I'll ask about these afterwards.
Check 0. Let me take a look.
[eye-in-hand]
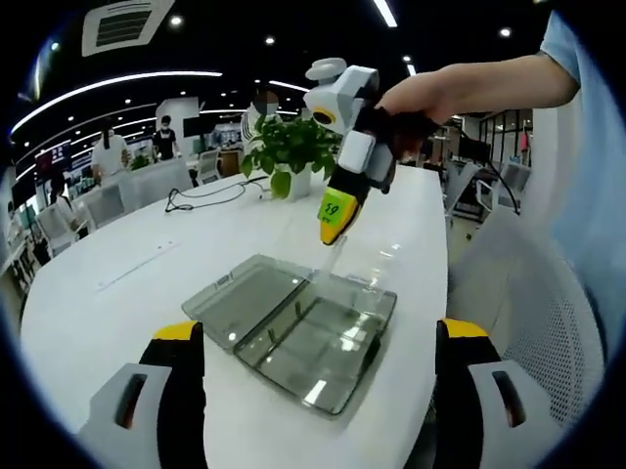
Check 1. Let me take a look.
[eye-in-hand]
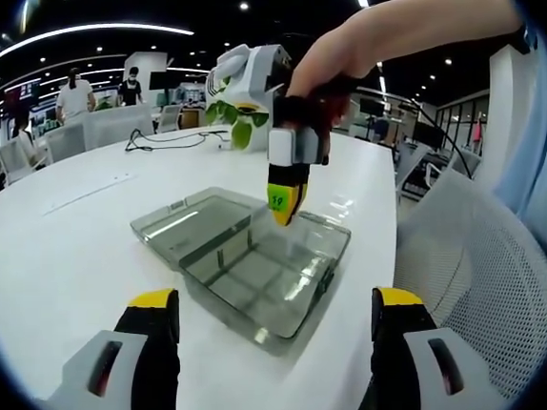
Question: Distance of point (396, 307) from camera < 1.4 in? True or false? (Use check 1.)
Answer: False.

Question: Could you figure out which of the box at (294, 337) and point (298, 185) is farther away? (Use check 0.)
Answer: Point (298, 185).

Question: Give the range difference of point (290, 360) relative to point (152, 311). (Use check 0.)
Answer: -1.5 in.

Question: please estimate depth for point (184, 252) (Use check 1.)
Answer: 7.6 in.

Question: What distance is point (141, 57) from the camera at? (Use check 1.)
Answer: 126.0 in.

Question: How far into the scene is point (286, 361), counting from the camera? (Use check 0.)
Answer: 7.7 in.

